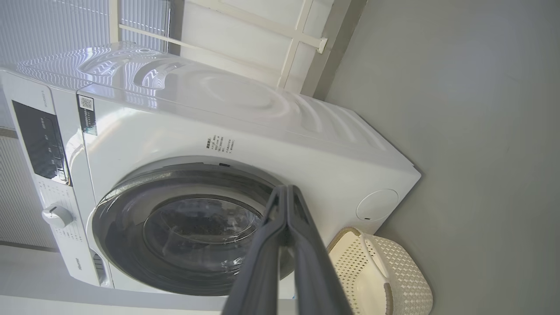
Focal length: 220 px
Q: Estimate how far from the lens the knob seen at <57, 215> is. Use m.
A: Approx. 0.405 m.
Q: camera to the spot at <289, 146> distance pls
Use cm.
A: Approx. 39.6 cm.
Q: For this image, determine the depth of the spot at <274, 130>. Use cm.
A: Approx. 40.7 cm.
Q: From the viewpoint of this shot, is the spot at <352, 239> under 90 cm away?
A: Yep.
